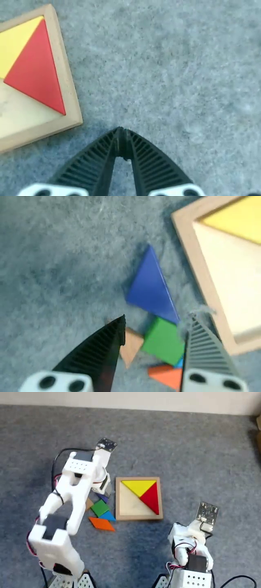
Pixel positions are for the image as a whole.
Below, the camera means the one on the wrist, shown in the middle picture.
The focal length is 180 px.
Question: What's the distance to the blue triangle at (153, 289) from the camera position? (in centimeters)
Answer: roughly 13.8 centimeters

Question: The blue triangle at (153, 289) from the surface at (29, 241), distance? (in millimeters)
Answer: roughly 102 millimeters

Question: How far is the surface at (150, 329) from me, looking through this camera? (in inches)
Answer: roughly 6.0 inches

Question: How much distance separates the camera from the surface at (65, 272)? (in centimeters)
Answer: roughly 14.8 centimeters

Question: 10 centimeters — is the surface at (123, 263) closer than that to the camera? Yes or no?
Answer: no

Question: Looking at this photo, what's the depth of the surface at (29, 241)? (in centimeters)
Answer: roughly 14.1 centimeters

